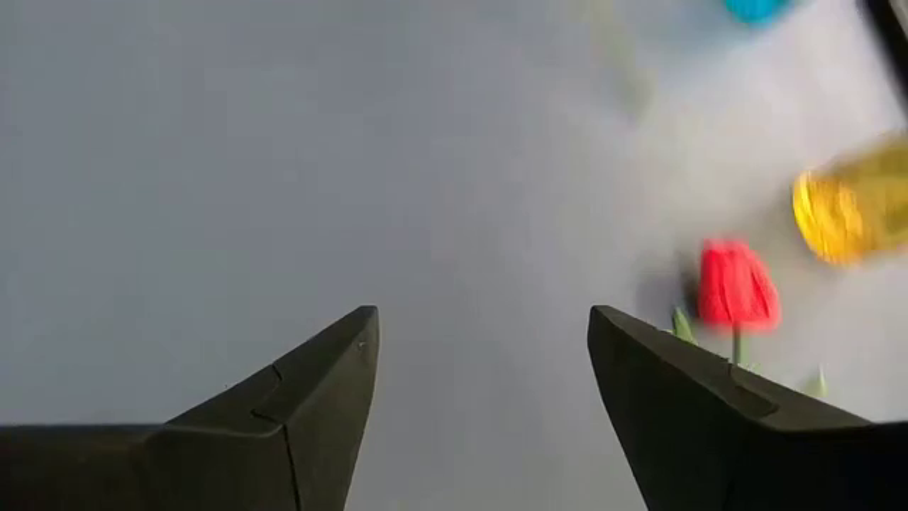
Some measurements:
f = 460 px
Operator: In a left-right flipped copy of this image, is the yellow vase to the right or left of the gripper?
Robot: left
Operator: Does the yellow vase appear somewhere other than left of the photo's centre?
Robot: yes
